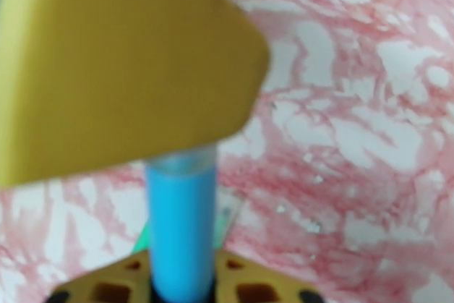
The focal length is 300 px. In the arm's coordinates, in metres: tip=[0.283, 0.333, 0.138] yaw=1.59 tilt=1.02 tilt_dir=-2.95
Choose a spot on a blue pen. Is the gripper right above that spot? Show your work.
Blue pen: at (181, 178)
Going straight down, the gripper lands at: (193, 266)
Error right in the image ≈ 0.012 m (as if seen from straight overhead; perspective puts the point's pixel left of the landing spot)
Error up in the image ≈ 0.015 m
Image right, in the arm's axes = (cos(yaw), sin(yaw)) = (cos(1.59), sin(1.59)) = (-0.019, 1.000)
Image up, in the arm's axes = (-sin(yaw), cos(yaw)) = (-1.000, -0.019)
Move = error right × image right + error up × image up = 0.012 × (-0.019, 1.000) + 0.015 × (-1.000, -0.019) = (-0.015, 0.012) m
Goal = tip + move = (0.283, 0.333) + (-0.015, 0.012) = (0.268, 0.345) m
Distance to move = √((-0.015)² + 0.012²) = 0.019 m
Lined up (within 0.02 m)? 0.019 < 0.02, so yes
